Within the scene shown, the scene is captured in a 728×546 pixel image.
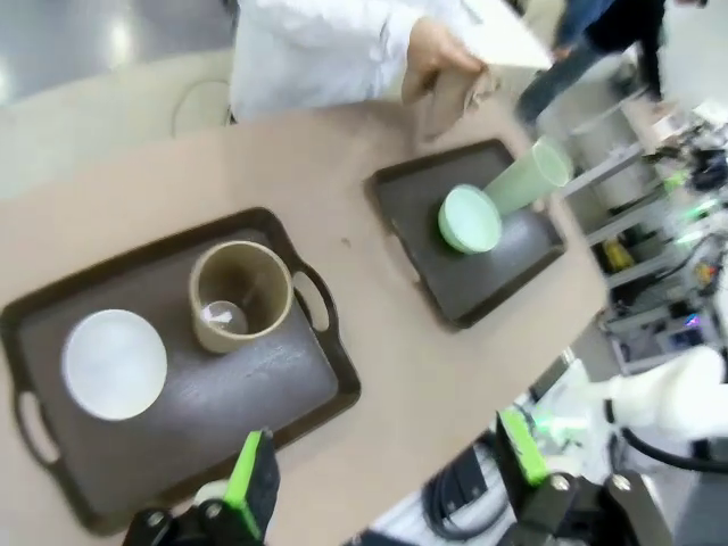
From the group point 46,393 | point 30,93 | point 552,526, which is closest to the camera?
point 552,526

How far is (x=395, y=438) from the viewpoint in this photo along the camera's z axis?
579 millimetres

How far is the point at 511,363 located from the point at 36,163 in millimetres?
1490

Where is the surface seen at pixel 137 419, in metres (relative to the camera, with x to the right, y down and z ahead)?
(-0.249, 0.155, 0.403)

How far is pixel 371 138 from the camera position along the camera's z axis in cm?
74.6

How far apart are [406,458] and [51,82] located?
1.70 meters

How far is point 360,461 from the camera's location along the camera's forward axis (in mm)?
538

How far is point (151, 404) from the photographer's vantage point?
41.7cm

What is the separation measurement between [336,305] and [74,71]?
58.94 inches

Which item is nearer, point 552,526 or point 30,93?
point 552,526

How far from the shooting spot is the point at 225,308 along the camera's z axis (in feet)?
1.58

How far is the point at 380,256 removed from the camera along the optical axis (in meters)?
0.65

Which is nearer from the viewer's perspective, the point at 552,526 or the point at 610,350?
the point at 552,526

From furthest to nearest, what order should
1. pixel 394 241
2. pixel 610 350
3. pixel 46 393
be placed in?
pixel 610 350, pixel 394 241, pixel 46 393

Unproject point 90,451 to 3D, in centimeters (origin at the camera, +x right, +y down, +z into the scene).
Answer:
(-29.5, 18.7, 36.1)

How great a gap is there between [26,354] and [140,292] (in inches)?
6.36

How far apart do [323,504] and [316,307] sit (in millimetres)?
270

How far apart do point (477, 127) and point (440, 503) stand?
77.1 centimetres

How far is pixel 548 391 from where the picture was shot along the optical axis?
0.83m

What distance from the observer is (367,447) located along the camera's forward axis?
1.814 feet

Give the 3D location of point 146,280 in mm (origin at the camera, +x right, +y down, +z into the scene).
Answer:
(-256, -1, 455)

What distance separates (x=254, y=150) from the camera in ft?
1.96
